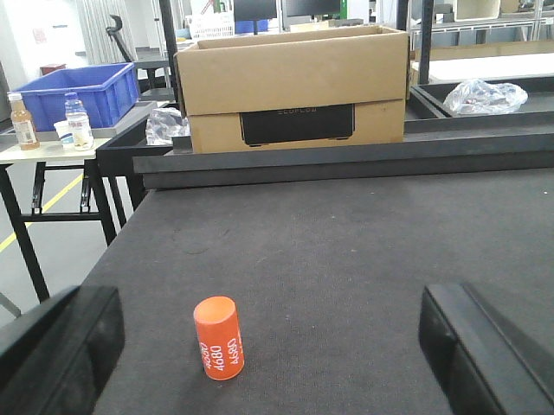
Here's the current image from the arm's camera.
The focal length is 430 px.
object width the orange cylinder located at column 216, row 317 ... 4.4 cm
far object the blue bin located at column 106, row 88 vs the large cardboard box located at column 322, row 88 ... the blue bin
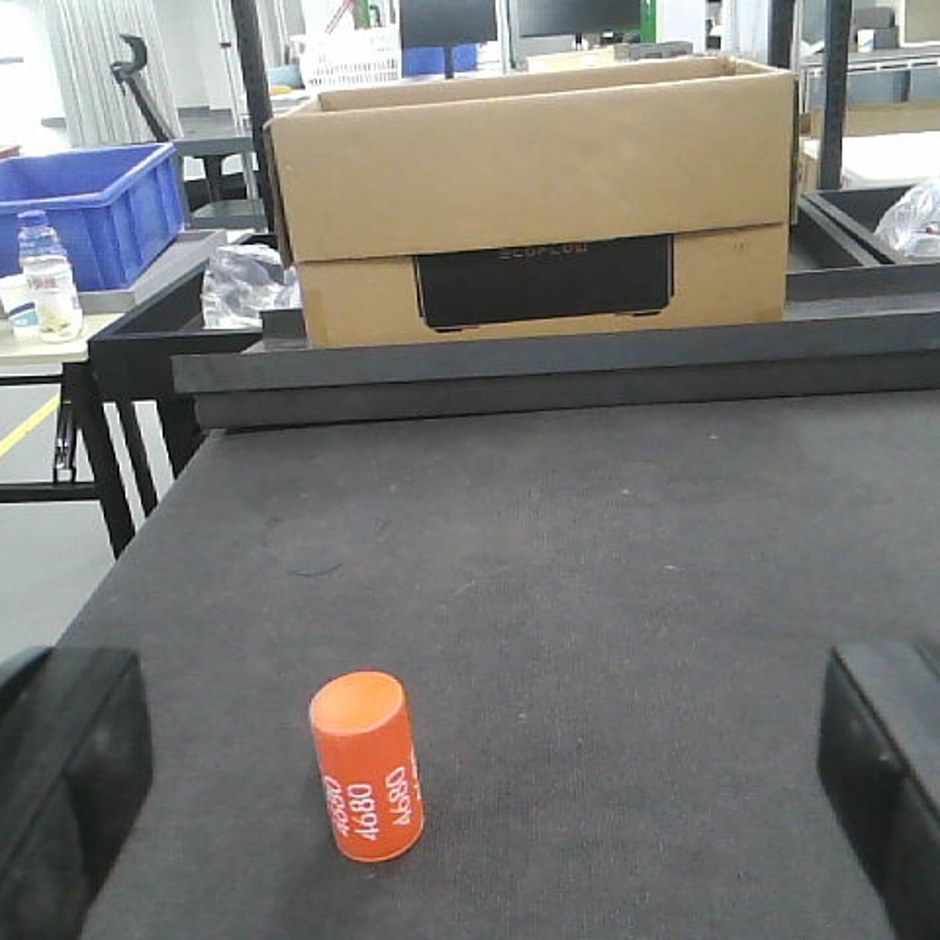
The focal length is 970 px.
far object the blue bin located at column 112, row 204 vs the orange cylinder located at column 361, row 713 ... the blue bin
